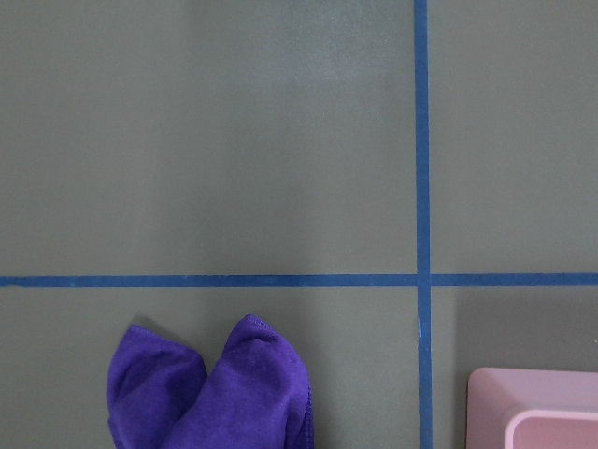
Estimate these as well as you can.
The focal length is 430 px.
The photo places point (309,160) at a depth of 348 mm.
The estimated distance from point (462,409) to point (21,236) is 393 mm.
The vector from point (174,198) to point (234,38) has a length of 140 mm.
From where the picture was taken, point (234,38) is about 354 mm away.
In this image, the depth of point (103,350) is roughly 367 mm.
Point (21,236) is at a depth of 372 mm.
